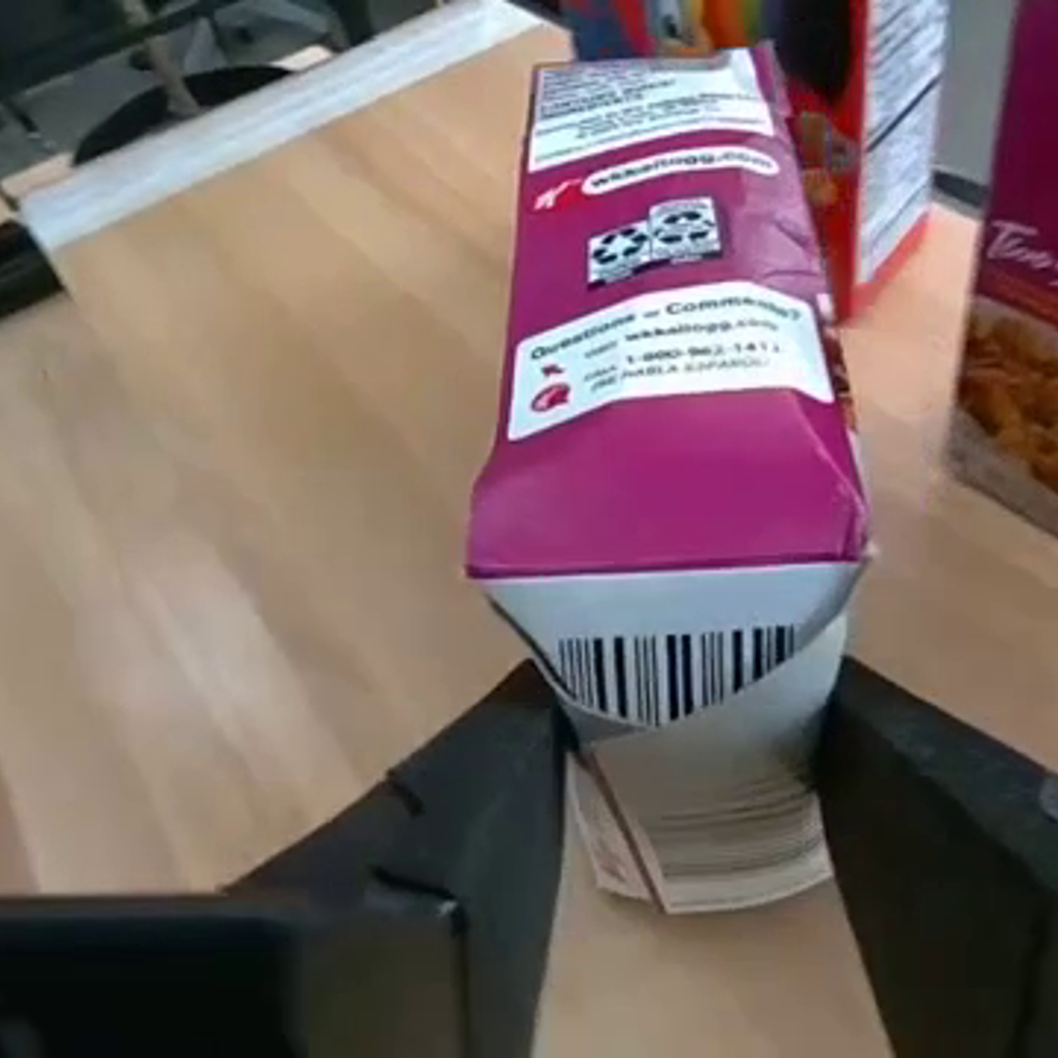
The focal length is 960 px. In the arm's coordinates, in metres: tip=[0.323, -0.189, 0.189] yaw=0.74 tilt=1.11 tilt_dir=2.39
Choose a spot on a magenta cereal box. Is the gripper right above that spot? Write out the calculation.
Magenta cereal box: at (665, 533)
Spot straight below the gripper: (701, 691)
Offset right in the image ~ 0.000 m
Offset up in the image ~ -0.008 m (measured parallel to the ground, though from here the point appears above the landing spot)
Image right, in the arm's axes = (cos(yaw), sin(yaw)) = (cos(0.74), sin(0.74)) = (0.738, 0.674)
Image up, in the arm's axes = (-sin(yaw), cos(yaw)) = (-0.674, 0.738)
Move = offset right * image right + offset up * image up = 0.000 * (0.738, 0.674) + (-0.008) * (-0.674, 0.738) = (0.005, -0.006) m
Target = tip + move = (0.323, -0.189) + (0.005, -0.006) = (0.328, -0.195) m
Distance to move = sqrt(0.005**2 + (-0.006)**2) = 0.008 m
Lined up (within 0.02 m)? 0.008 < 0.02, so yes
